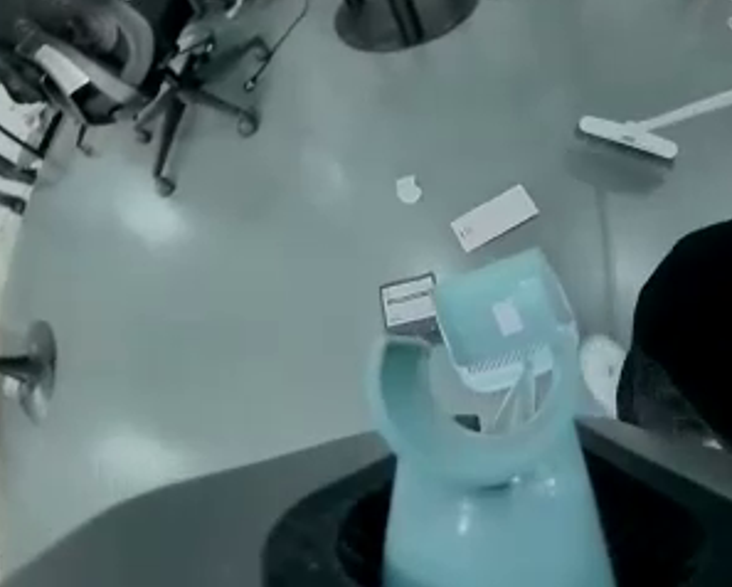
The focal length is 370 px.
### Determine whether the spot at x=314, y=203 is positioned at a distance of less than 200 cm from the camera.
Yes

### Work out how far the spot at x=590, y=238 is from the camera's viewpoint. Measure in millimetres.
755 mm

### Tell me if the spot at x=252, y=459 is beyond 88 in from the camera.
No

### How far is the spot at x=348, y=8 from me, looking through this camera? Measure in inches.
51.7 in

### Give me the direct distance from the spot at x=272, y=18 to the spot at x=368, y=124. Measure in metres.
0.942 m

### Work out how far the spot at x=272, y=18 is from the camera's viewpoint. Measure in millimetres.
1517 mm

